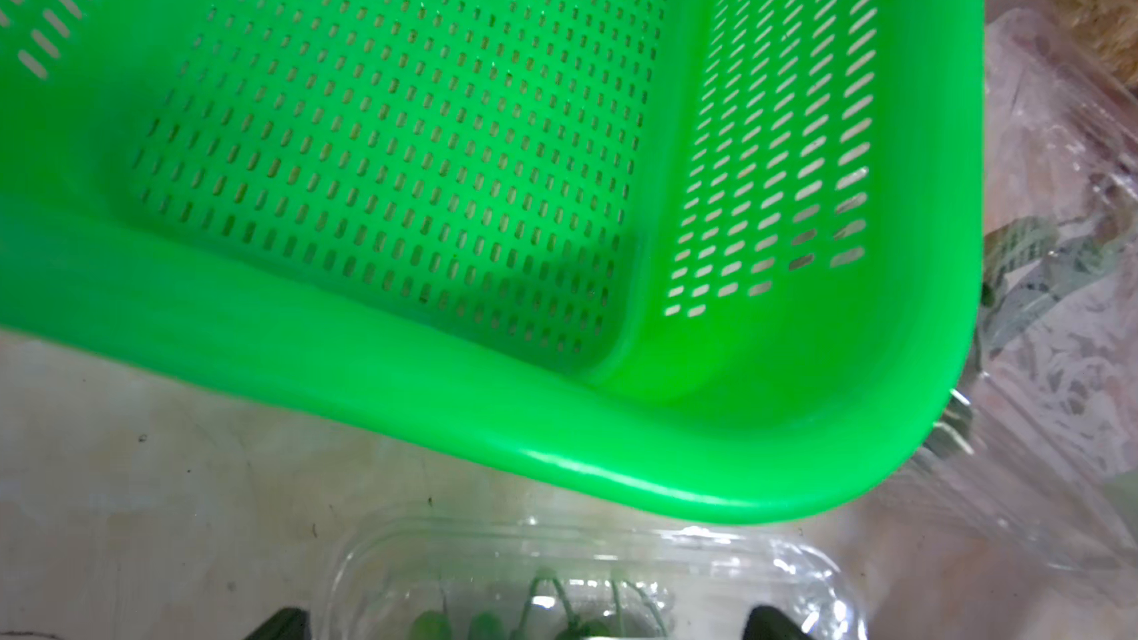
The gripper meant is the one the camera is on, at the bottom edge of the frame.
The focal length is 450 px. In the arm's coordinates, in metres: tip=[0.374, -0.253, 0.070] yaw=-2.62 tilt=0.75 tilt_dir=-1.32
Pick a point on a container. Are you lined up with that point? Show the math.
Container: at (460, 569)
Where the gripper would land, going straight down: (478, 582)
Error right in the picture: about -0.006 m
Error up in the picture: about 0.004 m
Picture right, in the arm's axes = (cos(yaw), sin(yaw)) = (cos(-2.62), sin(-2.62)) = (-0.867, -0.498)
Picture up, in the arm's axes = (-sin(yaw), cos(yaw)) = (0.498, -0.867)
Move = error right * picture right + error up * picture up = -0.006 * (-0.867, -0.498) + 0.004 * (0.498, -0.867) = (0.007, 0.000) m
Goal = tip + move = (0.374, -0.253) + (0.007, 0.000) = (0.381, -0.253) m
Distance to move = sqrt(0.007^2 + 0.000^2) = 0.007 m
Lined up (within 0.02 m)? 0.007 < 0.02, so yes
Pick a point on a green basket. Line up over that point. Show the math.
Green basket: at (576, 232)
Where the gripper would land, going straight down: (478, 582)
Error right in the picture: about 0.036 m
Error up in the picture: about 0.120 m
Picture right, in the arm's axes = (cos(yaw), sin(yaw)) = (cos(-2.62), sin(-2.62)) = (-0.867, -0.498)
Picture up, in the arm's axes = (-sin(yaw), cos(yaw)) = (0.498, -0.867)
Move = error right * picture right + error up * picture up = 0.036 * (-0.867, -0.498) + 0.120 * (0.498, -0.867) = (0.029, -0.122) m
Goal = tip + move = (0.374, -0.253) + (0.029, -0.122) = (0.403, -0.375) m
Distance to move = sqrt(0.029^2 + (-0.122)^2) = 0.125 m
Lined up before the move (within 0.02 m)? 0.125 >= 0.02, so no
